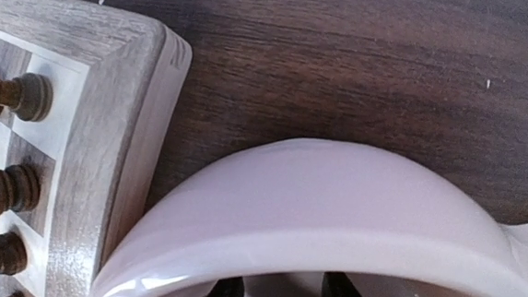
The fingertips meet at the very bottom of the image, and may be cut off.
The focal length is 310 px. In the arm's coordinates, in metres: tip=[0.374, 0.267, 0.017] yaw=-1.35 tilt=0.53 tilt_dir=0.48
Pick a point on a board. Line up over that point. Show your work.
Board: at (116, 66)
Going straight down, the gripper lands at: (283, 281)
Gap right in the picture: about -0.047 m
Gap up in the picture: about 0.070 m
Picture right, in the arm's axes = (cos(yaw), sin(yaw)) = (cos(-1.35), sin(-1.35)) = (0.219, -0.976)
Picture up, in the arm's axes = (-sin(yaw), cos(yaw)) = (0.976, 0.219)
Move = gap right * picture right + gap up * picture up = -0.047 * (0.219, -0.976) + 0.070 * (0.976, 0.219) = (0.058, 0.061) m
Goal = tip + move = (0.374, 0.267) + (0.058, 0.061) = (0.432, 0.328) m
Length of the move = sqrt(0.058^2 + 0.061^2) = 0.084 m
Lined up before the move (within 0.02 m)? 0.084 >= 0.02, so no
